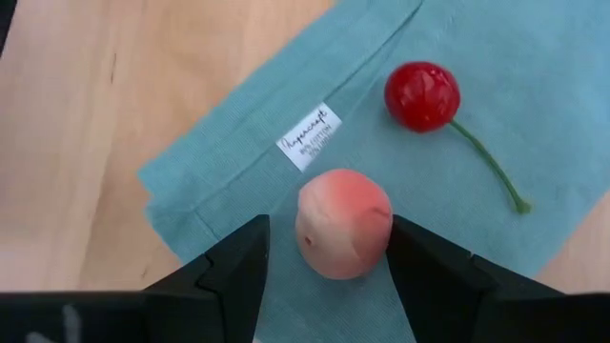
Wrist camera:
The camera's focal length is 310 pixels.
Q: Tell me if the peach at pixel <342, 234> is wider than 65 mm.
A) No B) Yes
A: A
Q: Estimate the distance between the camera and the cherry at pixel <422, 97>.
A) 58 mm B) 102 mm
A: B
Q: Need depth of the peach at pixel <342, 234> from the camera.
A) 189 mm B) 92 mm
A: B
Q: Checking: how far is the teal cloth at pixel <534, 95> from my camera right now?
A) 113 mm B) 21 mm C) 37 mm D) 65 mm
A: A
